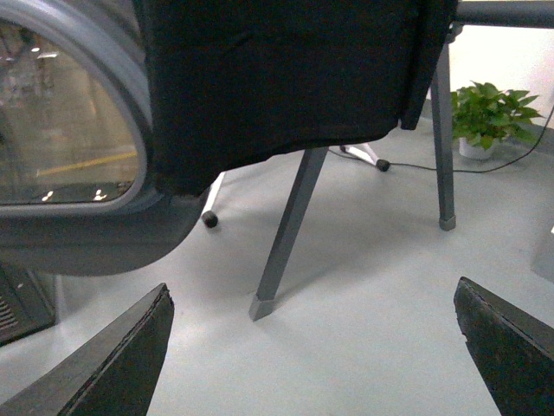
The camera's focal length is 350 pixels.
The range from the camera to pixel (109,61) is 0.281 m.
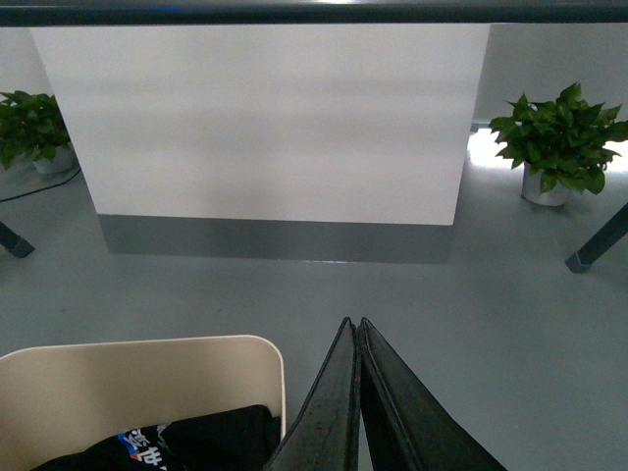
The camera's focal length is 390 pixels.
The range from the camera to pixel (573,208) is 1.168 m.
